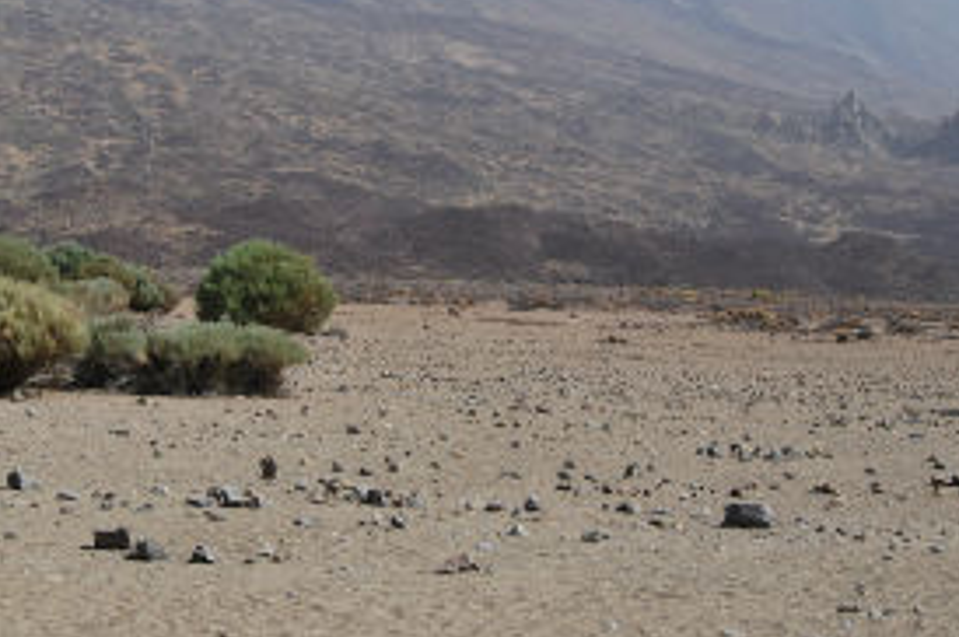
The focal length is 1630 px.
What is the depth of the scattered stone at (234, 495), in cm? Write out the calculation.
Endpoints: (207, 495), (261, 498)
Real span ≈ 31.6 cm
Apparent span = √((261 − 207)² + (498 − 495)²) = 54 px
Distance from the camera = focal length × real span ÷ apparent span = 1630 × 31.6 ÷ 54 = 953.9 cm
